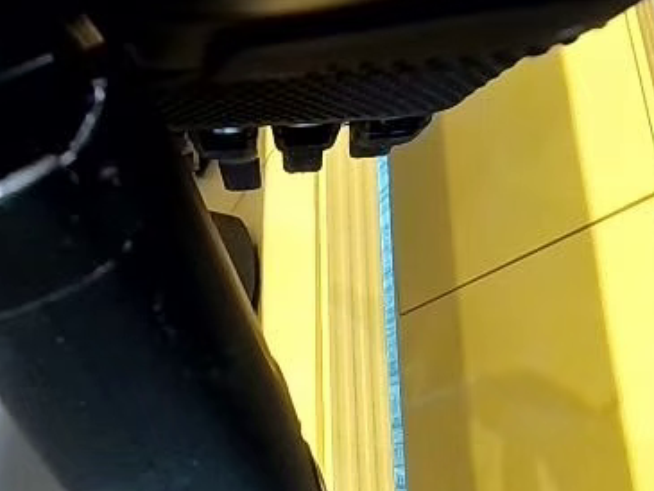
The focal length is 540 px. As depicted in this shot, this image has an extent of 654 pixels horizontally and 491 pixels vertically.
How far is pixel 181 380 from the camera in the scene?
65 mm

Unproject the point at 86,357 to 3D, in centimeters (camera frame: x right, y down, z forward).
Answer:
(-2.9, 1.3, 6.1)

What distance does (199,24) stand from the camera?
0.061m

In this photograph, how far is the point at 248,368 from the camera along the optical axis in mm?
73

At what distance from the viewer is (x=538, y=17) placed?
68 millimetres

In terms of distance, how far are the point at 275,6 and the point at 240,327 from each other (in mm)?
38

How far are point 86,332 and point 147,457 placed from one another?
0.77 inches

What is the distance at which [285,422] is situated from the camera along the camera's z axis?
79 mm

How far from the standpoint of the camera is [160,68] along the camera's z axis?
2.55 inches

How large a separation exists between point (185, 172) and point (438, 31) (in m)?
0.033

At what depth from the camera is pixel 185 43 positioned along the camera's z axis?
6.2 centimetres

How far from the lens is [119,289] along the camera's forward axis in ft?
0.195

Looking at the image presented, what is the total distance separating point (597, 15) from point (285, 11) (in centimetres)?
3.5

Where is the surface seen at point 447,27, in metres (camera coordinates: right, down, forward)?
(0.013, -0.024, 0.068)

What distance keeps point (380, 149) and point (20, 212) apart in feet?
0.274

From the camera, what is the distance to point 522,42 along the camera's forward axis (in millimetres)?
73

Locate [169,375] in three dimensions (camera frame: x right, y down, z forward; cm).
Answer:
(-2.0, 1.6, 6.4)
